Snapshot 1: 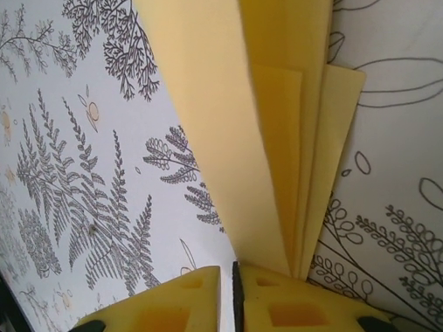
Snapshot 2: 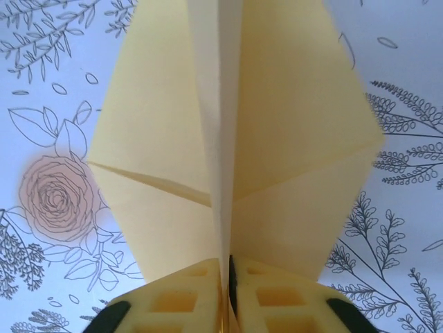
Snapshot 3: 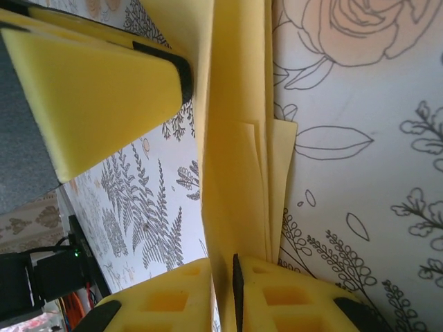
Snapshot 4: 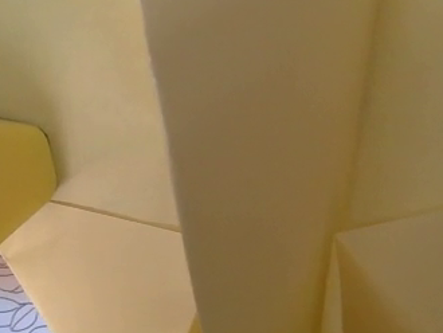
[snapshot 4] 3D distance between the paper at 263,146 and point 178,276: 1.3 in
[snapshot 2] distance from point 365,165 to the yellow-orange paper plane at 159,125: 3.0 in
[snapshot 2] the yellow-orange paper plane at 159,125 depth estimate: 4.1 in
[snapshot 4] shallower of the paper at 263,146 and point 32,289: the paper at 263,146
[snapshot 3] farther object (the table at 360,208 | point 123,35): point 123,35
